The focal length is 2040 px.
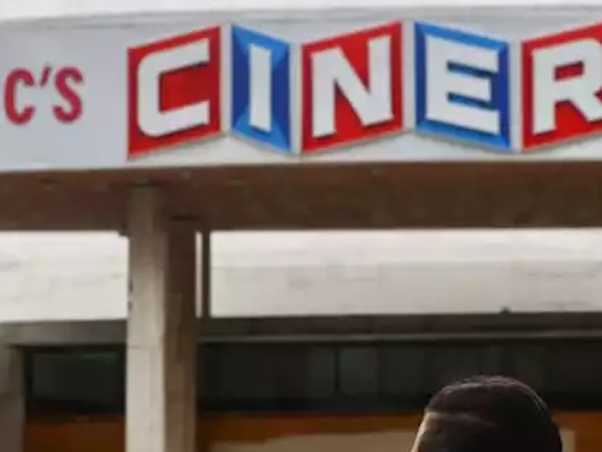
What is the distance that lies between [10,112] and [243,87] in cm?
257

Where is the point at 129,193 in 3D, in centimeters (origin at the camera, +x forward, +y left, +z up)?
(2452, 202, 38)

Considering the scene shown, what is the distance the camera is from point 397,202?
1040 inches

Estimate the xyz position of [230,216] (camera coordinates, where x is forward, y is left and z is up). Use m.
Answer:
(27.93, 0.94, 0.13)

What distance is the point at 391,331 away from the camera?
28682 mm

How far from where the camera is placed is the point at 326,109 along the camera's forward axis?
2191 centimetres

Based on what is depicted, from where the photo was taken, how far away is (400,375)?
95.7 feet

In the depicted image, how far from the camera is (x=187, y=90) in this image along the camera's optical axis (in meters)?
22.2

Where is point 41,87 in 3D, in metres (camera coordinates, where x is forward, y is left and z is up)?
(22.51, 2.79, 1.49)

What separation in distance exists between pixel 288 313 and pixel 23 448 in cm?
433

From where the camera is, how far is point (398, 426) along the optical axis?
2905 cm

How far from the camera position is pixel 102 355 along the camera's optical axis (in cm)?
3000

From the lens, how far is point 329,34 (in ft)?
72.2

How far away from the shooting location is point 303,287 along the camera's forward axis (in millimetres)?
30470

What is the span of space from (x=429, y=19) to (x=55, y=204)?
6.45 m

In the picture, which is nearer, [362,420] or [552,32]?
[552,32]

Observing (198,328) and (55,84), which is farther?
(198,328)

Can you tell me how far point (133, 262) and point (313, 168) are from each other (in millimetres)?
2839

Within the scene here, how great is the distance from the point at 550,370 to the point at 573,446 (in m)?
1.17

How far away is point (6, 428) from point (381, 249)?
614 centimetres
